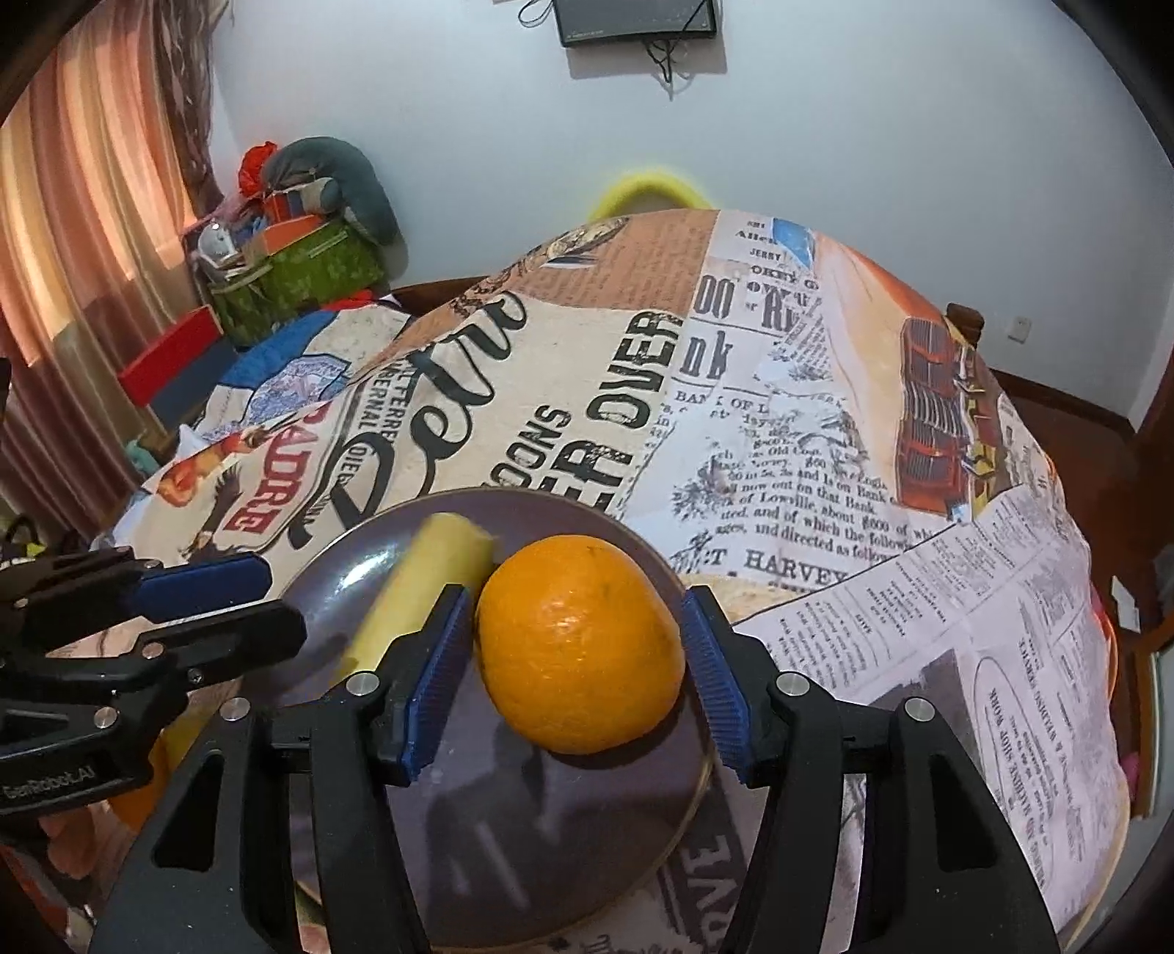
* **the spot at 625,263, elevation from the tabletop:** 3.6 cm
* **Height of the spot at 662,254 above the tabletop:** 4.2 cm
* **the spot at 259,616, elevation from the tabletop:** 7.0 cm
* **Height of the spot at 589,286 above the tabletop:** 2.4 cm
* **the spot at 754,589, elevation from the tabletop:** 0.0 cm
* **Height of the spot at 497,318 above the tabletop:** 2.0 cm
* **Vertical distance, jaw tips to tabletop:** 4.1 cm
